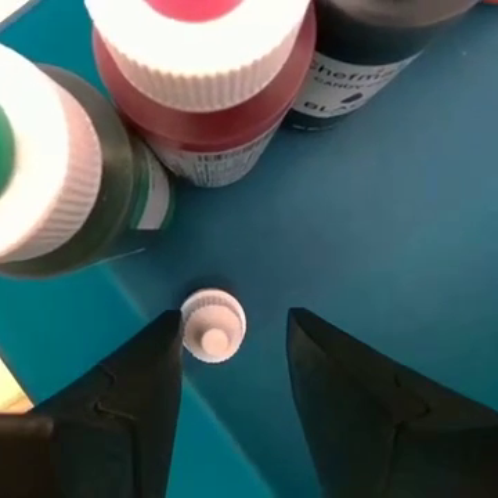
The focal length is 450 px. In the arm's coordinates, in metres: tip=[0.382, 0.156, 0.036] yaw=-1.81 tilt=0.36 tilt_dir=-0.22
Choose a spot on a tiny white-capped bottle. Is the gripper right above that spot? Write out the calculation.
Tiny white-capped bottle: at (212, 325)
Going straight down, the gripper lands at: (234, 323)
Gap right in the image: about -0.006 m
Gap up in the image: about 0.000 m
Image right, in the arm's axes = (cos(yaw), sin(yaw)) = (cos(-1.81), sin(-1.81)) = (-0.237, -0.972)
Image up, in the arm's axes = (-sin(yaw), cos(yaw)) = (0.972, -0.237)
Move = gap right * image right + gap up * image up = -0.006 * (-0.237, -0.972) + 0.000 * (0.972, -0.237) = (0.001, 0.006) m
New position = tip + move = (0.382, 0.156) + (0.001, 0.006) = (0.383, 0.162) m
Distance to move = sqrt(0.001^2 + 0.006^2) = 0.006 m
Lined up (within 0.02 m)? 0.006 < 0.02, so yes
